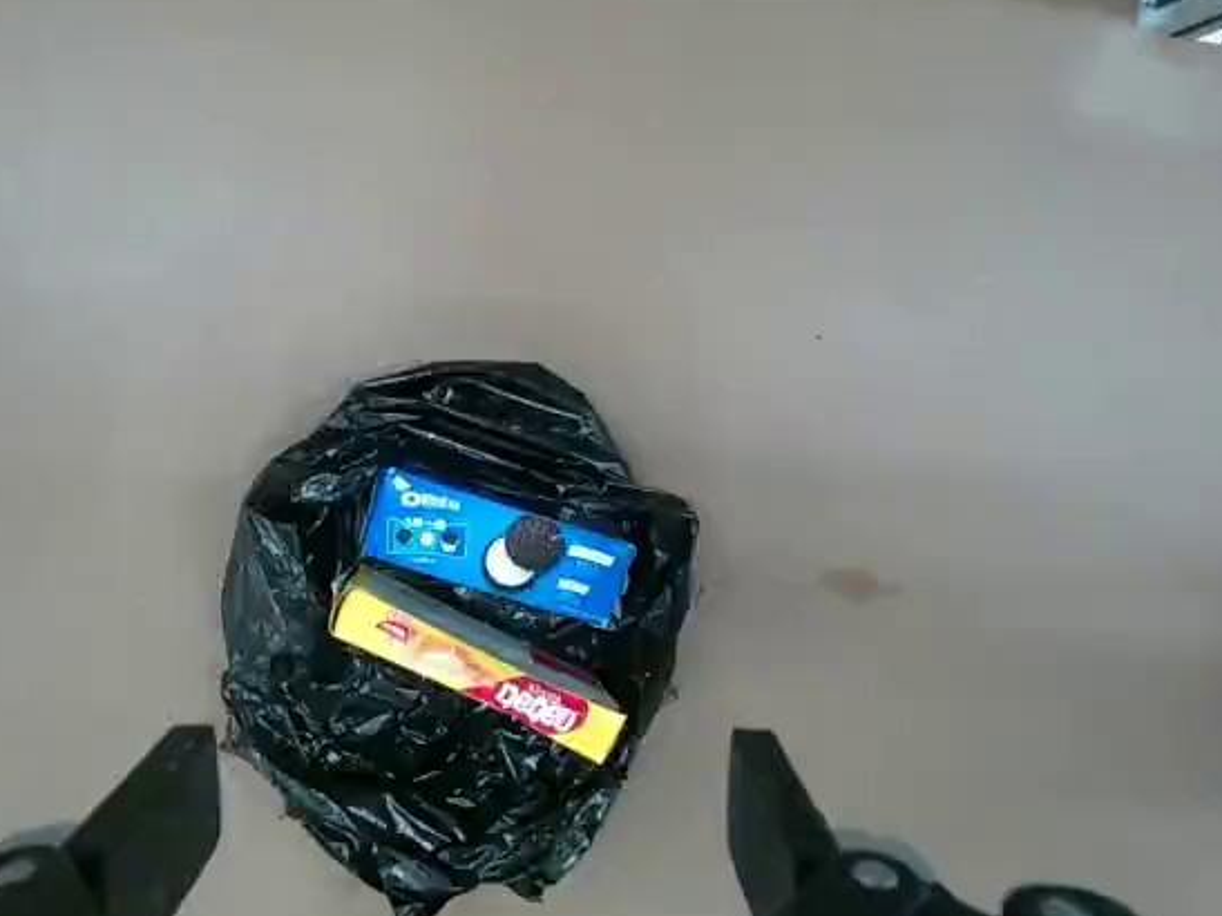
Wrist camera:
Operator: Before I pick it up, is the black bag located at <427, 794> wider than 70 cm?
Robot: no
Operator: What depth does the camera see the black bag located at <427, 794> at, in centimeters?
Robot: 63.5
